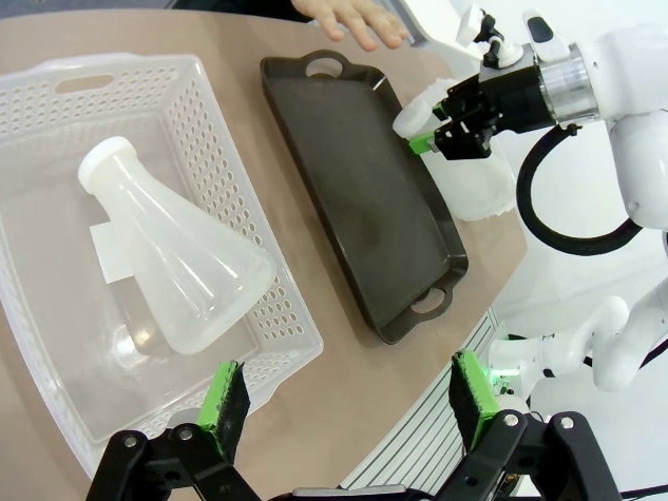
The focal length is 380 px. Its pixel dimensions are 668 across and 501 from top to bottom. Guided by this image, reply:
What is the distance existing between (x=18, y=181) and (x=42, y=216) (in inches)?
1.55

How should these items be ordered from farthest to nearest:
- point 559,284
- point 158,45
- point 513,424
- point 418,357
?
point 559,284
point 418,357
point 158,45
point 513,424

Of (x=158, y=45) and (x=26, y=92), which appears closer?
(x=26, y=92)

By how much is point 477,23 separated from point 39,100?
39.0cm

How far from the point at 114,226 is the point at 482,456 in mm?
278

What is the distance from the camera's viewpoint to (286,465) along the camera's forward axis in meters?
0.34

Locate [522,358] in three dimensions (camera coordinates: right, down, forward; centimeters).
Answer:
(49.8, 28.2, 89.6)

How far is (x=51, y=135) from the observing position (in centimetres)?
25.9

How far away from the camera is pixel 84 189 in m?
0.26

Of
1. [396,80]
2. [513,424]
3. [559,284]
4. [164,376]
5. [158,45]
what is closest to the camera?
[513,424]

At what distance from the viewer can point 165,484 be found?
0.09m

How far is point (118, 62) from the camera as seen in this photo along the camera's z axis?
0.802 ft

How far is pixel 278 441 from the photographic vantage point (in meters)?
0.34

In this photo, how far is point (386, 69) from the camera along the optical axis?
0.70 metres

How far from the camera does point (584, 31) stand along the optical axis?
1169 mm

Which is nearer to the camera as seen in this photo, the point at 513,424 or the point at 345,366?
the point at 513,424

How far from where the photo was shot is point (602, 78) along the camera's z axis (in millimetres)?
276

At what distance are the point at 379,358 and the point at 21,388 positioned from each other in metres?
0.39

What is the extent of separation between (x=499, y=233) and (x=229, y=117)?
70.1cm

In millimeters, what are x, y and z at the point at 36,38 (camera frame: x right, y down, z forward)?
(-302, -218, 257)

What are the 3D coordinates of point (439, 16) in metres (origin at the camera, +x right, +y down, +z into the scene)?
(0.374, -0.833, 1.145)

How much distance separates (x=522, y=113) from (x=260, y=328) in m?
0.34

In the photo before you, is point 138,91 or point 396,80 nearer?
point 138,91
